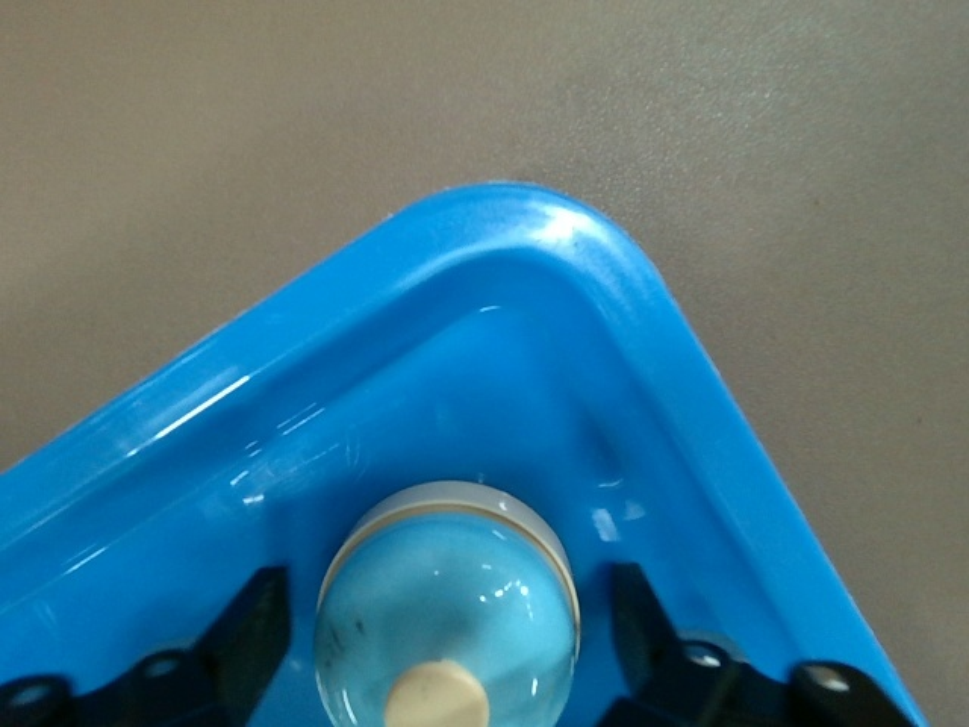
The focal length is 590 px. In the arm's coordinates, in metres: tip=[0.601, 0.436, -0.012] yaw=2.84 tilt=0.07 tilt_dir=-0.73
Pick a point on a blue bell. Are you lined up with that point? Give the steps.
Blue bell: pixel (447, 608)
Going straight down, the gripper lands at: (449, 579)
Error right in the image ≈ 0.005 m
Error up in the image ≈ 0.015 m, ignoring height (the point only appears below the landing spot because of the viewpoint)
Image right, in the arm's axes = (cos(yaw), sin(yaw)) = (cos(2.84), sin(2.84)) = (-0.955, 0.297)
Image up, in the arm's axes = (-sin(yaw), cos(yaw)) = (-0.297, -0.955)
Move = error right × image right + error up × image up = 0.005 × (-0.955, 0.297) + 0.015 × (-0.297, -0.955) = (-0.009, -0.013) m
Goal = tip + move = (0.601, 0.436) + (-0.009, -0.013) = (0.592, 0.423) m
Distance to move = √((-0.009)² + (-0.013)²) = 0.016 m
Lined up (within 0.02 m)? 0.016 < 0.02, so yes
